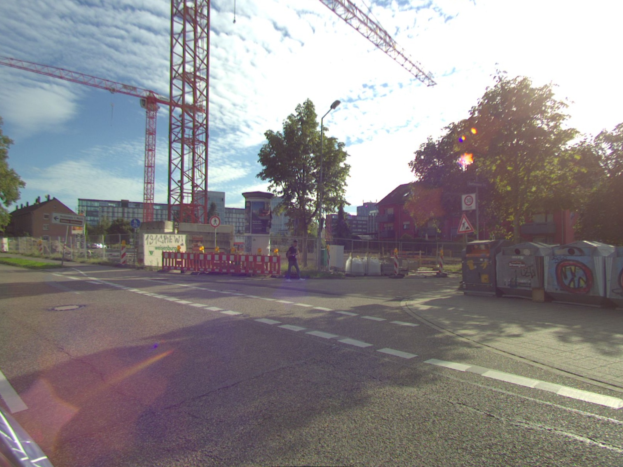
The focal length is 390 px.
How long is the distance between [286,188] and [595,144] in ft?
47.5

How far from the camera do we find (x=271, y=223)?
2092cm

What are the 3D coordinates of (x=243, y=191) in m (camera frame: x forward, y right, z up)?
(20.29, -3.54, 2.13)

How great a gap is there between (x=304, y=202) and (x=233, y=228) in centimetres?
932

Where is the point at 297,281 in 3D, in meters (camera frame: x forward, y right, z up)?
(16.27, -0.59, -1.95)

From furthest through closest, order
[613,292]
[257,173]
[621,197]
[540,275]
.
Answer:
[257,173], [621,197], [540,275], [613,292]

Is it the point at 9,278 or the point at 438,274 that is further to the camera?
the point at 438,274

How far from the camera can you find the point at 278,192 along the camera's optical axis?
2229 centimetres

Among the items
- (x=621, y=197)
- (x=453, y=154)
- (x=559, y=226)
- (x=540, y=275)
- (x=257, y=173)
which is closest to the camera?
(x=540, y=275)

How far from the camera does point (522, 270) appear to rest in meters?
11.3

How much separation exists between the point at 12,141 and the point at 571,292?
59.7 metres

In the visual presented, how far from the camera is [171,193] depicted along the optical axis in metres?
28.0

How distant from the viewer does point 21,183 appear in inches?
2003

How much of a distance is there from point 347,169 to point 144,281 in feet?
38.1

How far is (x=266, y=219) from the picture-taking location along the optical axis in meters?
20.4

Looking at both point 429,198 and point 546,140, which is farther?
point 429,198

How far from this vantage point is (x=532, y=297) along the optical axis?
1121cm

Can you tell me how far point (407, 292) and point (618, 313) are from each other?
18.8 ft

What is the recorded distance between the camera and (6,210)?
161 ft

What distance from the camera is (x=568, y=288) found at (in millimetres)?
10087

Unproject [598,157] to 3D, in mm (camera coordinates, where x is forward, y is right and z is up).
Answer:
(19020, 14166, 3657)

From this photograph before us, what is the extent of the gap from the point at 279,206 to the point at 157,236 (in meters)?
6.89

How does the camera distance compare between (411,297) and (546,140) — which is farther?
(546,140)
